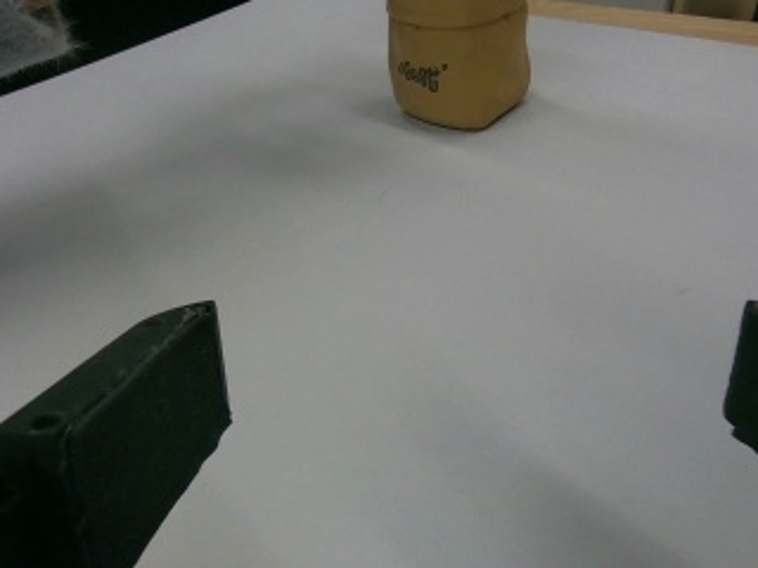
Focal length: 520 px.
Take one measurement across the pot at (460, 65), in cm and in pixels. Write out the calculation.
Real size ~ 8.1 cm
Opposite edges: (389, 65), (529, 65)
Apparent size = 529 - 389 = 140 px
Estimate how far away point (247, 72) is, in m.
0.429
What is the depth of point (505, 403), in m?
0.167
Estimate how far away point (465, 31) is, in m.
0.261
